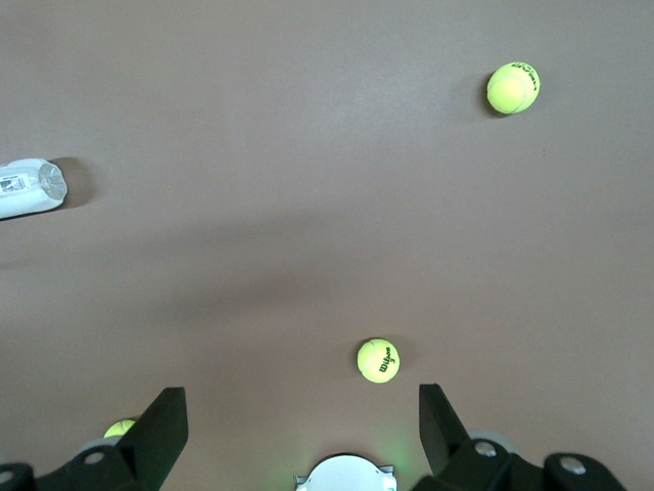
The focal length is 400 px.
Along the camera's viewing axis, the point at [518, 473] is 3.9 inches out.
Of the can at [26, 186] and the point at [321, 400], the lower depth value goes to the can at [26, 186].
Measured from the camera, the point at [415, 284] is 25.4 inches away.
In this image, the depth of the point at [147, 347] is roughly 26.5 inches.
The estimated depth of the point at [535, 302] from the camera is 25.7 inches.
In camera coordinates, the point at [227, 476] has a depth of 29.0 inches.
